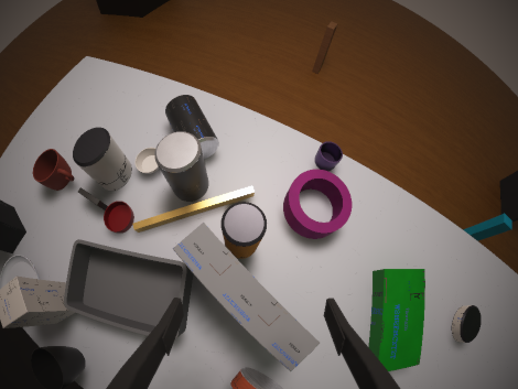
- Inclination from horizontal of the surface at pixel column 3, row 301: 0 deg
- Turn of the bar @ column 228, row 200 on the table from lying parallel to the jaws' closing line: 20 deg
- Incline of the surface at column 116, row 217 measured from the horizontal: 1 deg
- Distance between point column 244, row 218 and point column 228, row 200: 13.1 cm
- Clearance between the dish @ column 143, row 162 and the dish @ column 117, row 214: 6.2 cm
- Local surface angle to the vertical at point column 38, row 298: 0 deg
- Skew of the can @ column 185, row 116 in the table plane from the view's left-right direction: 61 deg
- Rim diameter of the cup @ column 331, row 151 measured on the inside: 4.1 cm
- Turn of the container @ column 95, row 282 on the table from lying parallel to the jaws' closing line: 7 deg
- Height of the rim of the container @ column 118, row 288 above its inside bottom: 5.1 cm
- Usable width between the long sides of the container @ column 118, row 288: 10.5 cm
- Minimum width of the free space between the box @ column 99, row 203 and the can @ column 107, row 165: 2.5 cm
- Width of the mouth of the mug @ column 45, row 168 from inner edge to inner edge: 6.8 cm
